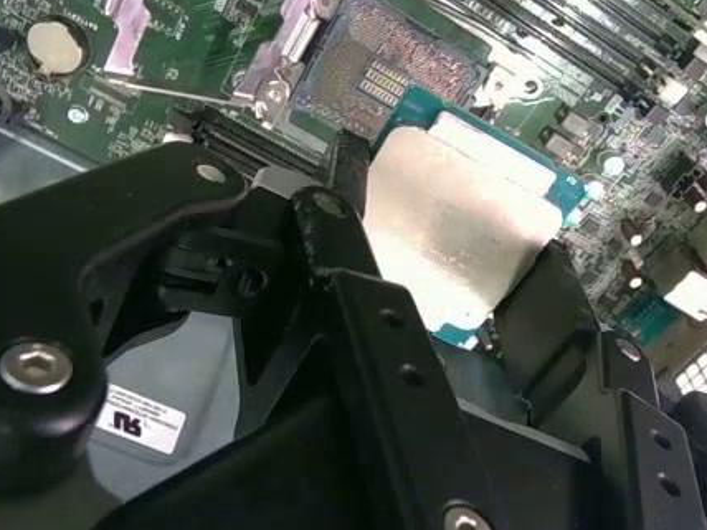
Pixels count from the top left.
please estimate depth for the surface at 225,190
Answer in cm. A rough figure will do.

about 10cm

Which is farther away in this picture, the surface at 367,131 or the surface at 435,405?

the surface at 367,131

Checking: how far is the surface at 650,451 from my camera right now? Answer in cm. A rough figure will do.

about 9cm

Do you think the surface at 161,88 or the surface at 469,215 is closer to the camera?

the surface at 469,215

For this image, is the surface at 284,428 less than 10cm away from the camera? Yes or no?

yes

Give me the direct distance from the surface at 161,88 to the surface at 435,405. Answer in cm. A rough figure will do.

about 22cm

